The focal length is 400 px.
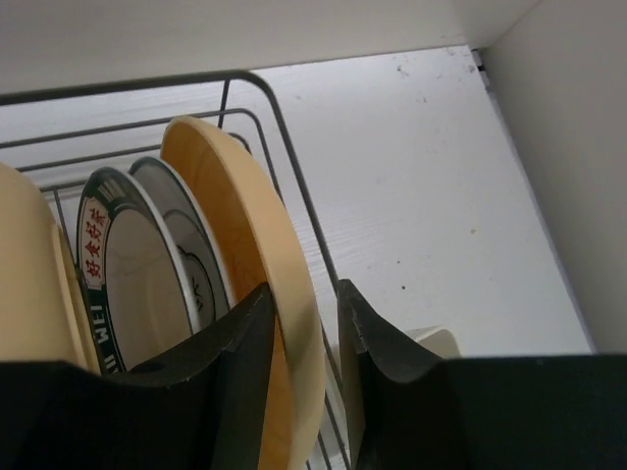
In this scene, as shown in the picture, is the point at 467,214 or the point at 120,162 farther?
the point at 467,214

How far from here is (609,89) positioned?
1.332 ft

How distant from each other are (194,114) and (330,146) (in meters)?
0.133

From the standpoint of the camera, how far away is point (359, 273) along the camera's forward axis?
0.384 metres

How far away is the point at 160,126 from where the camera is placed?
35.7 cm

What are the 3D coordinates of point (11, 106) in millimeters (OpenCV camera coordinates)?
(-244, -104, 326)

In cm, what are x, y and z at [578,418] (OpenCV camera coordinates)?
(2.0, 1.4, 3.0)

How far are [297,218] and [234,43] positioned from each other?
164mm

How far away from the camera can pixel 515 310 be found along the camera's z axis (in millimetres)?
429

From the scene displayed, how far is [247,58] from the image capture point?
38.2 centimetres

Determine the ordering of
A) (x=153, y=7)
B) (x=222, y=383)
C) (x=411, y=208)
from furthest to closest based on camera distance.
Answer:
(x=411, y=208)
(x=153, y=7)
(x=222, y=383)

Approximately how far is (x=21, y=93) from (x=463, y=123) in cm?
42.6

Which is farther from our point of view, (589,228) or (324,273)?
(589,228)

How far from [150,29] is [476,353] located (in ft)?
1.352

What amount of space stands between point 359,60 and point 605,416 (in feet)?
1.507

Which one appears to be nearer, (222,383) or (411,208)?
(222,383)

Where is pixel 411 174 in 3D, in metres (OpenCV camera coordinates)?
(0.104, -0.064, 0.427)

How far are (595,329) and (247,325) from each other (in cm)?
52.6

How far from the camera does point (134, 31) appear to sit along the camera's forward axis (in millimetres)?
302

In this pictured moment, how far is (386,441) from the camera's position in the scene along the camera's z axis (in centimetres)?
5.7

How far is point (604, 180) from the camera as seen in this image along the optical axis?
0.433 meters

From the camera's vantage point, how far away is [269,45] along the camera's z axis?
1.223 ft

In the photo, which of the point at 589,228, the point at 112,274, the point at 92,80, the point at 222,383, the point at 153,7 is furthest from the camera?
the point at 589,228
